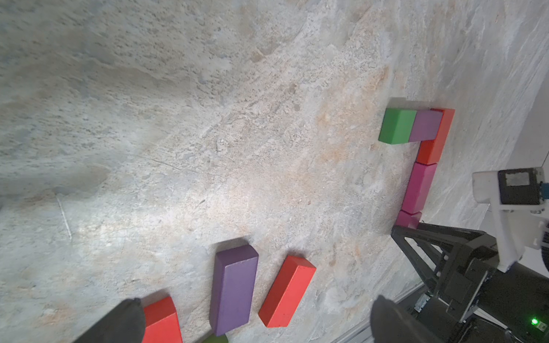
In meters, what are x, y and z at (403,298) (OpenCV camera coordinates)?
(0.223, 0.207, 0.450)

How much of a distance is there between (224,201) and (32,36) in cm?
11.7

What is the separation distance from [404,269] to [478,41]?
311 millimetres

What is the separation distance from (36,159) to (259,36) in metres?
0.123

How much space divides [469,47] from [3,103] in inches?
15.86

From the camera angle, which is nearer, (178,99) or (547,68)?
(178,99)

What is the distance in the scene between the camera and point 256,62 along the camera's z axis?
0.145 metres

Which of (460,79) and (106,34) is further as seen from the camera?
(460,79)

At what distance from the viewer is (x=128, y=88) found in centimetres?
11.1

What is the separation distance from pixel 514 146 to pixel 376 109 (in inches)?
21.30

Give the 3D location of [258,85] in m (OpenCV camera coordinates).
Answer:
(-0.011, -0.049, 0.151)

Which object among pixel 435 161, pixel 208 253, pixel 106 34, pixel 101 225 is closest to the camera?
pixel 106 34

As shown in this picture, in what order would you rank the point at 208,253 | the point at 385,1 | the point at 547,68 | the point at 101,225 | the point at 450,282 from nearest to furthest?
the point at 101,225
the point at 208,253
the point at 385,1
the point at 450,282
the point at 547,68

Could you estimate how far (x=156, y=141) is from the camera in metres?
0.126

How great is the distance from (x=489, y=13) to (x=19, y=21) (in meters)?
0.418

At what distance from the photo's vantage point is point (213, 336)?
19.4cm

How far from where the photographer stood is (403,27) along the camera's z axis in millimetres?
215

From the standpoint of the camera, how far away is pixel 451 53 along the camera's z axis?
0.278 meters

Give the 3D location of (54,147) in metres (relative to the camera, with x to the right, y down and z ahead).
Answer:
(-0.096, -0.010, 0.101)

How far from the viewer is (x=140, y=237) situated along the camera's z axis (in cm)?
13.7

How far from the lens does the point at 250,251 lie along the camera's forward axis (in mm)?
181

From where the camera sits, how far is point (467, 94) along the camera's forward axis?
337mm

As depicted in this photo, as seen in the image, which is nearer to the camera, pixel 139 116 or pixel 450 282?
pixel 139 116
